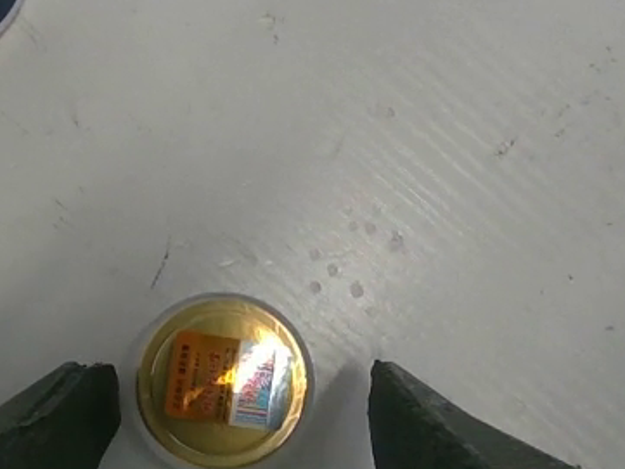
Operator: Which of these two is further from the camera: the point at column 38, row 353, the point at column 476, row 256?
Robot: The point at column 476, row 256
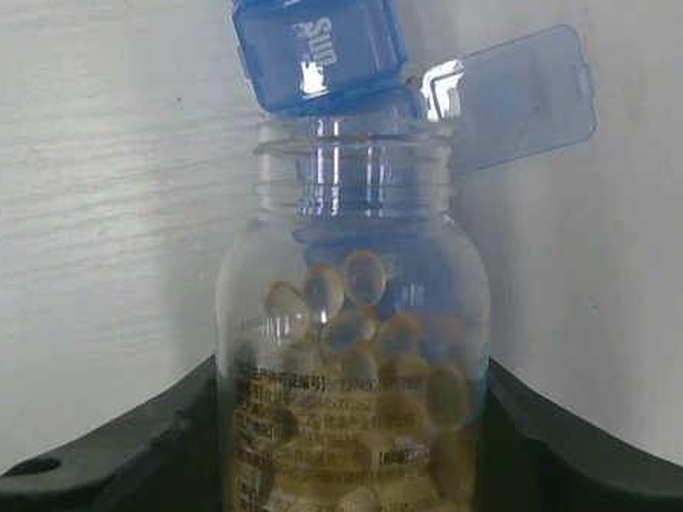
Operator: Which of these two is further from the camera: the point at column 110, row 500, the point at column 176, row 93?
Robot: The point at column 176, row 93
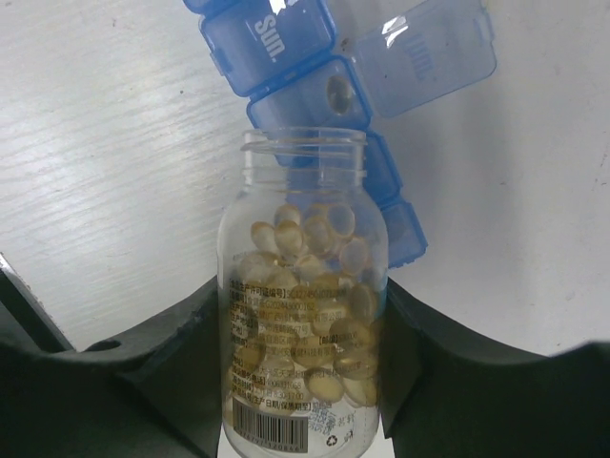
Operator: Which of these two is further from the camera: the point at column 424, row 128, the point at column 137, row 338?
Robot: The point at column 424, row 128
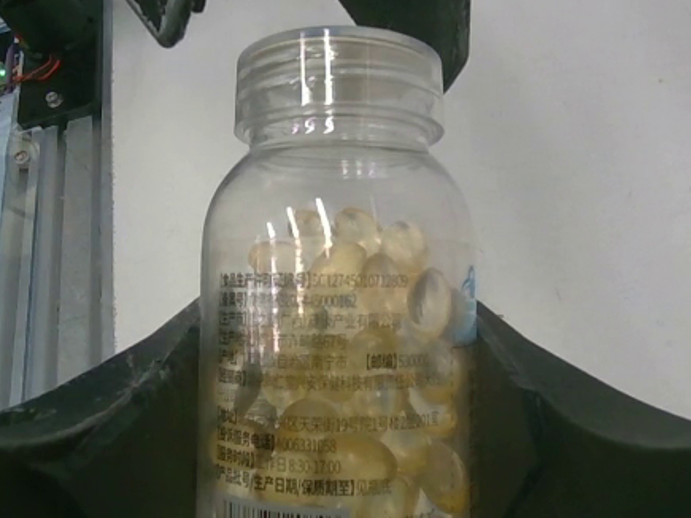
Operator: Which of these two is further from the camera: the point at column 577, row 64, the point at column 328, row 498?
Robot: The point at column 577, row 64
